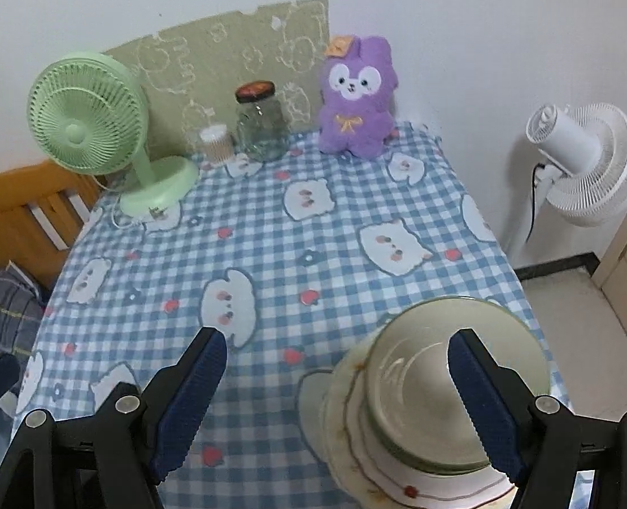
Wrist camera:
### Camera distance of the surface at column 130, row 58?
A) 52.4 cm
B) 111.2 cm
A) 52.4 cm

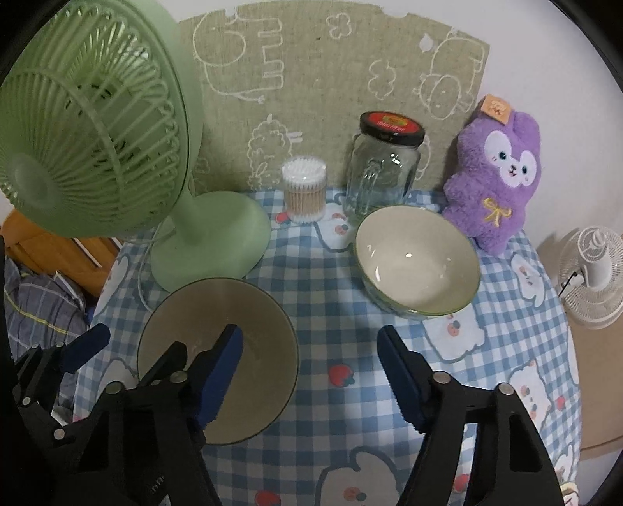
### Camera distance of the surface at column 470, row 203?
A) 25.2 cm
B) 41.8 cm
A) 25.2 cm

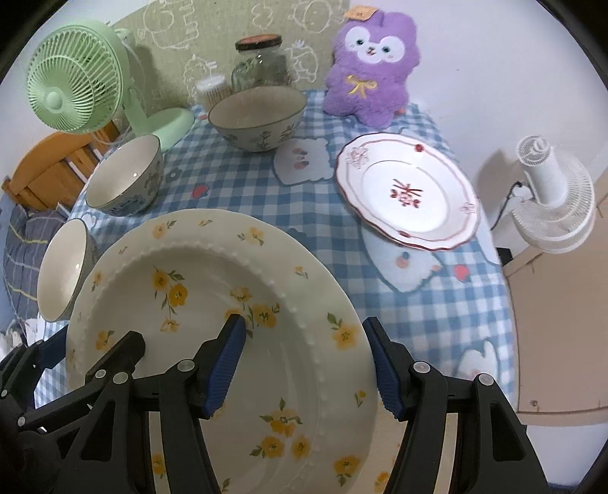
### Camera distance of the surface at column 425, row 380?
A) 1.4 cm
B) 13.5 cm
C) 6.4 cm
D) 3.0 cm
C) 6.4 cm

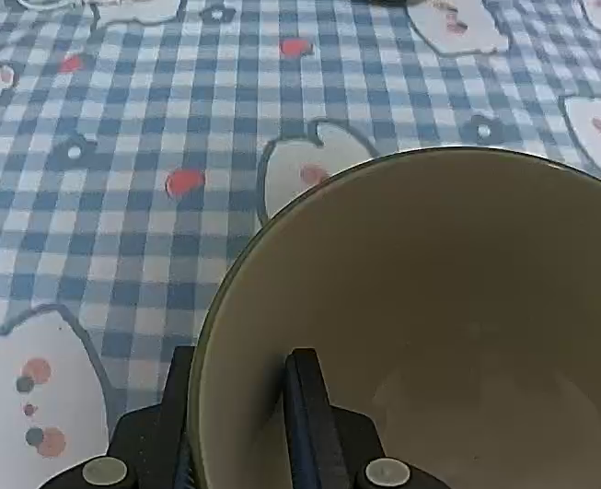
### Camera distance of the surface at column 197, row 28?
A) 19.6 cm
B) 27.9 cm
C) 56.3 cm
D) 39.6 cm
D) 39.6 cm

